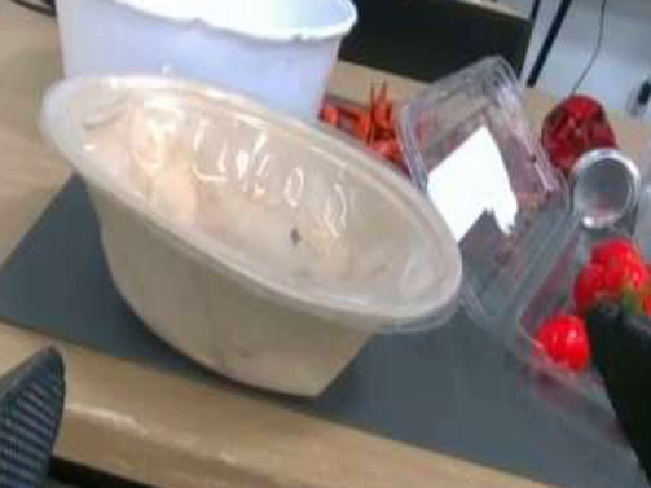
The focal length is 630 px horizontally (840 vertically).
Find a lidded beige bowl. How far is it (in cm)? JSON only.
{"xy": [243, 220], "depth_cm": 33.2}
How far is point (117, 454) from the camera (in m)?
0.256
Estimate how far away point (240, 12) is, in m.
0.525
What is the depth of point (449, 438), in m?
0.284
